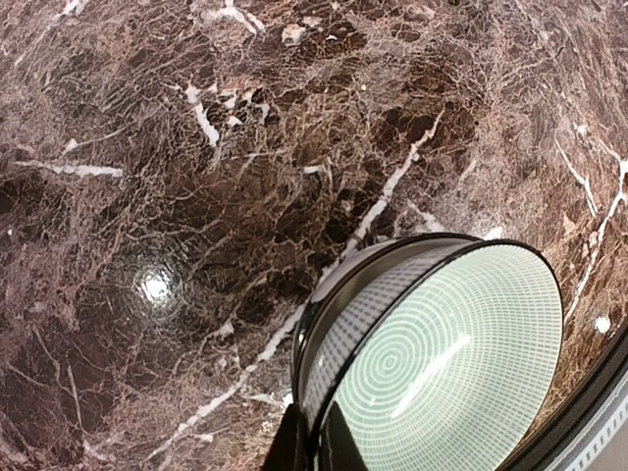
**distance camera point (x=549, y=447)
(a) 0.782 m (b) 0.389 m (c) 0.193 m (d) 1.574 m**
c

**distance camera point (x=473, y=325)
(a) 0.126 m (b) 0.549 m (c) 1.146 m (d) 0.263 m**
a

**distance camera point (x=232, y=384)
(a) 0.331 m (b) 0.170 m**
b

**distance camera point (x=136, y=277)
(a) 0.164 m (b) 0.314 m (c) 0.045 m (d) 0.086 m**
a

